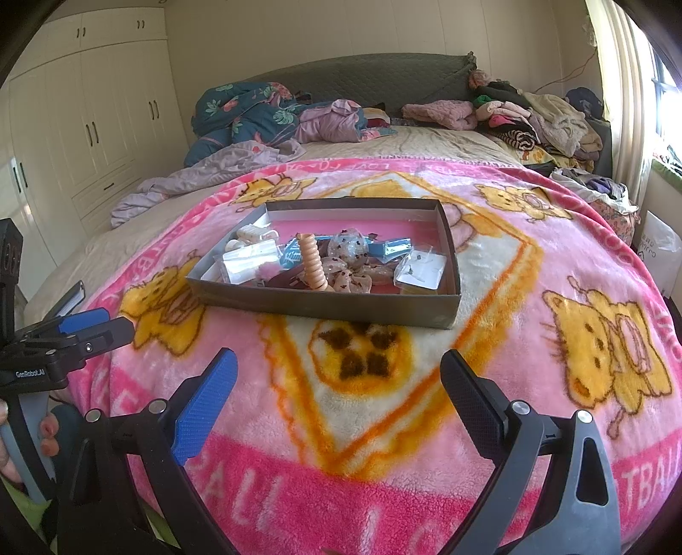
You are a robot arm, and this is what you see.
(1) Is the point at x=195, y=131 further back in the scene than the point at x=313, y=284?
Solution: Yes
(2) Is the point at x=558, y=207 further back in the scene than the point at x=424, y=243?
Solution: Yes
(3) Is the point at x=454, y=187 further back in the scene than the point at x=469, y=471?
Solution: Yes
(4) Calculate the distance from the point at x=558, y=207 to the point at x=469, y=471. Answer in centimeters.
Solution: 54.7
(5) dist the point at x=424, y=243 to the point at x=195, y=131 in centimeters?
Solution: 149.4
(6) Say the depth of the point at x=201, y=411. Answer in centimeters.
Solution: 7.6
